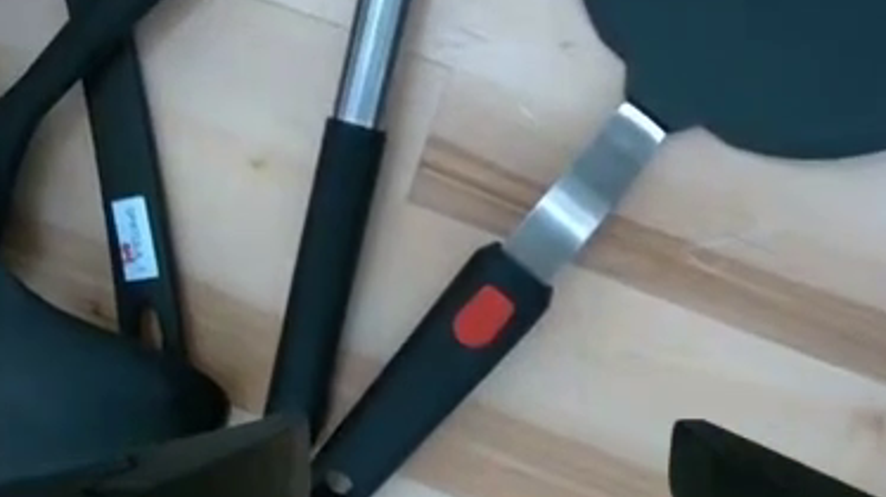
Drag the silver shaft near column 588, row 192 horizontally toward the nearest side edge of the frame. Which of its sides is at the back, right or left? left
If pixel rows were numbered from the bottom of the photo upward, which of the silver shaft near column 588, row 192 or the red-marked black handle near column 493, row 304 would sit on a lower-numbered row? the red-marked black handle
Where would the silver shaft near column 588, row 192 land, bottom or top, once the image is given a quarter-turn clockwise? bottom
